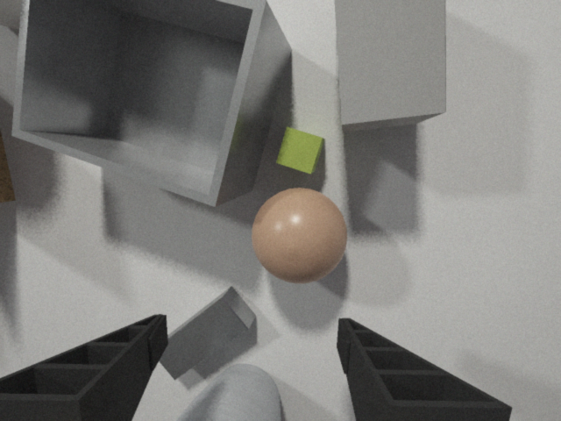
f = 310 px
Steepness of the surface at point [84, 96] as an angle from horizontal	90°
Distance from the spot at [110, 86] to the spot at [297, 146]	14.5 centimeters
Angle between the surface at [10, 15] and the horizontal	84°
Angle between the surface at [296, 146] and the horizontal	0°
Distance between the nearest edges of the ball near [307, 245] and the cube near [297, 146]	0.9 centimeters
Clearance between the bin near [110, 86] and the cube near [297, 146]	1.5 centimeters
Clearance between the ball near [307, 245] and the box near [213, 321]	4.6 centimeters
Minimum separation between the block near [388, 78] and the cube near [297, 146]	1.2 centimeters
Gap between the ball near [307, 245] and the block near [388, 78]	3.7 centimeters
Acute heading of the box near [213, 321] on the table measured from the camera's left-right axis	40°
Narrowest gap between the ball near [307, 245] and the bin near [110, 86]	1.5 centimeters
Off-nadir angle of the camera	16°
